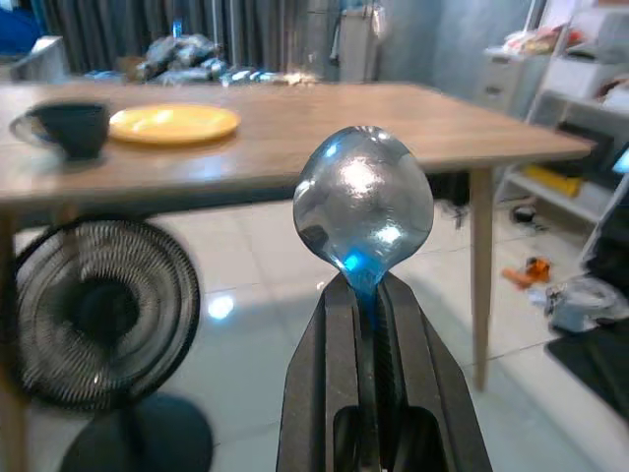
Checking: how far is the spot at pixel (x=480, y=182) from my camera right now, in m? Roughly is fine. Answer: 0.81
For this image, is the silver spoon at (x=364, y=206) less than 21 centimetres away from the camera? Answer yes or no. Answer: yes
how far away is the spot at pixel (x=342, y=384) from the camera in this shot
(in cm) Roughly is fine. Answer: 7
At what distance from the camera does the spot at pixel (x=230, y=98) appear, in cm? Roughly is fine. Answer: 87
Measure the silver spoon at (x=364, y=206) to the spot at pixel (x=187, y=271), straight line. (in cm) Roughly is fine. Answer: 61
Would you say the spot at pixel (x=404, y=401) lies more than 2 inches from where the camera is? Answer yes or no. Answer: yes
